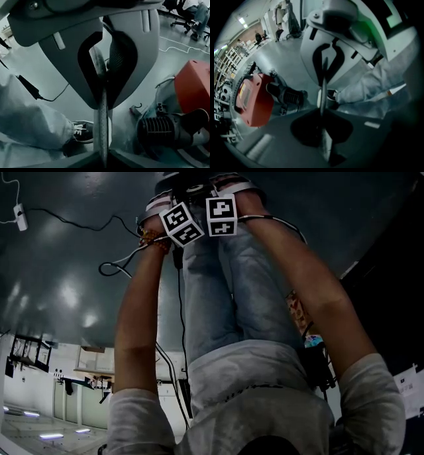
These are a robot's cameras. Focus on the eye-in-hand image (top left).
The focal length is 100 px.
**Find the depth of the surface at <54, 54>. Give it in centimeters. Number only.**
10.0

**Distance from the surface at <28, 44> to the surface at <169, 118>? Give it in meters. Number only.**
0.234

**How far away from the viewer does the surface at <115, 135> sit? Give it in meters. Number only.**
0.505

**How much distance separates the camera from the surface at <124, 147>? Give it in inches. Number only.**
18.2

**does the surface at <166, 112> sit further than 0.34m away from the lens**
No.

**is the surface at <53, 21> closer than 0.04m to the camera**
No.

